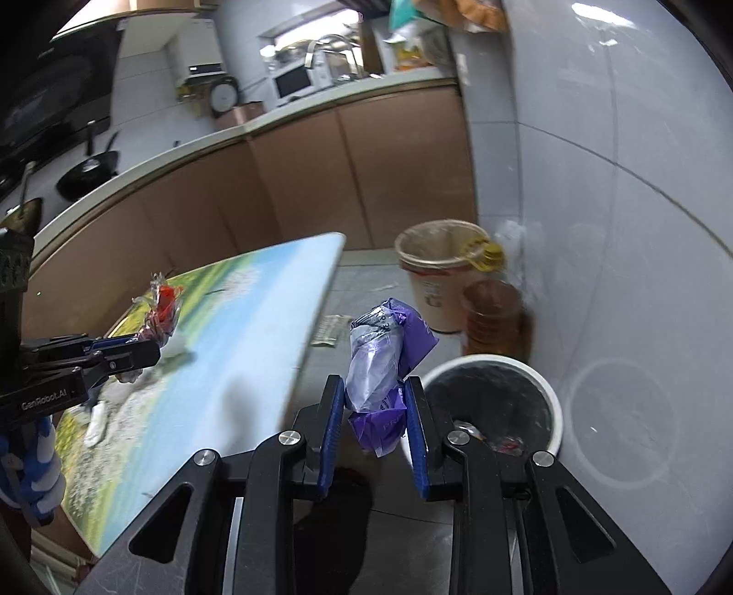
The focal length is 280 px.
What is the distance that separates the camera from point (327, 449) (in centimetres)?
7.5

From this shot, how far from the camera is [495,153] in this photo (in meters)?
0.665

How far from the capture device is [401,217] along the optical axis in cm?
108.9

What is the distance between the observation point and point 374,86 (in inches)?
29.38

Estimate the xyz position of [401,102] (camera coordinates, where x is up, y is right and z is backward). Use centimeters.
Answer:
(72.0, 9.8, -77.5)

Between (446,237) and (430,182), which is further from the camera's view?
(430,182)

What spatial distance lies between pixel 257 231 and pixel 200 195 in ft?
1.127

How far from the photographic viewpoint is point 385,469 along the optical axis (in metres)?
0.578

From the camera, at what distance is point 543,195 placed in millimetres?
463

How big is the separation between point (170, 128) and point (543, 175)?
1776 mm

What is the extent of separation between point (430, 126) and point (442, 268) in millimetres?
546

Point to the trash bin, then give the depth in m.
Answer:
(552, 394), 0.360 m

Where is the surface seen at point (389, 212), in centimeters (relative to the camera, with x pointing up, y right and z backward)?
(39.9, 6.4, -108.8)

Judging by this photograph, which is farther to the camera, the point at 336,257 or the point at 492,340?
the point at 492,340

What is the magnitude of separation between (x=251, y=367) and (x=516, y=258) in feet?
2.541

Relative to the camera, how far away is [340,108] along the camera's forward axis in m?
0.840

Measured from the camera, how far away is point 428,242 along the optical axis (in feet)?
2.878

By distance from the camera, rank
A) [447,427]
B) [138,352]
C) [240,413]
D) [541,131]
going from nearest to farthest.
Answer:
[447,427] → [138,352] → [240,413] → [541,131]
